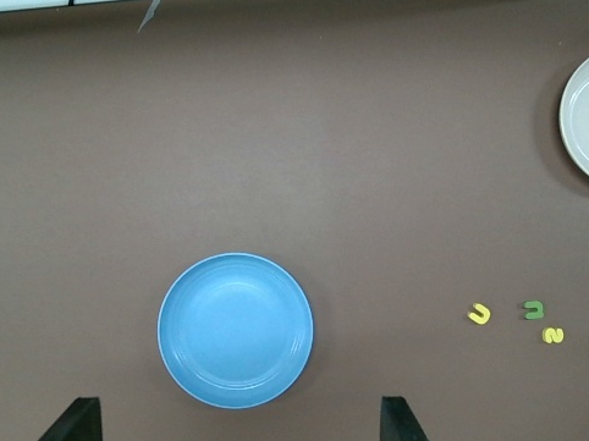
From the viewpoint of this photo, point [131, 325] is 0.612 metres away.
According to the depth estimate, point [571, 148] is 0.640 metres from the camera.
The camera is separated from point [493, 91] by 0.655 metres.
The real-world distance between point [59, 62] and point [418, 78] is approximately 0.486 metres.
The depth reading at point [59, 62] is 0.625 metres.
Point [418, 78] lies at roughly 0.650 metres from the camera.
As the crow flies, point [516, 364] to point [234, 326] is 0.378 metres.
